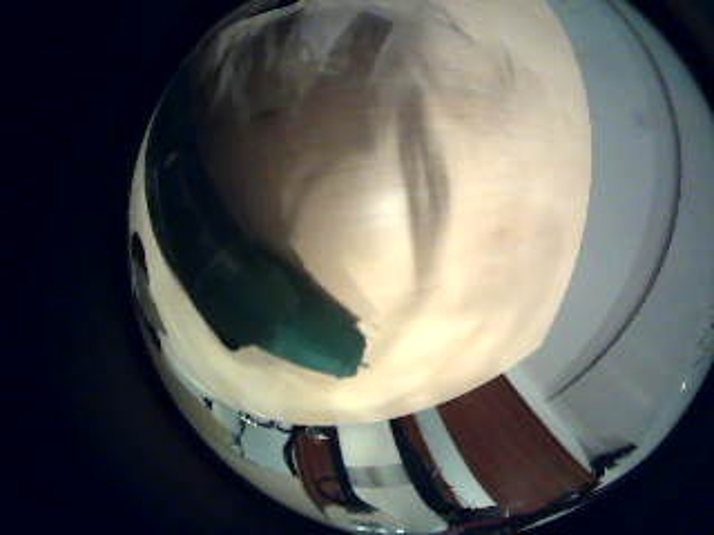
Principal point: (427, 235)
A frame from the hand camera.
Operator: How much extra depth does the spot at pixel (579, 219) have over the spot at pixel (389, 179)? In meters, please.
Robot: About 0.071 m
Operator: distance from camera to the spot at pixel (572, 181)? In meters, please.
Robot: About 0.112 m
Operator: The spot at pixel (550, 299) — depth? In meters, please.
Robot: About 0.169 m
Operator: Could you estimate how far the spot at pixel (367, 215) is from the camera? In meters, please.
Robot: About 0.066 m
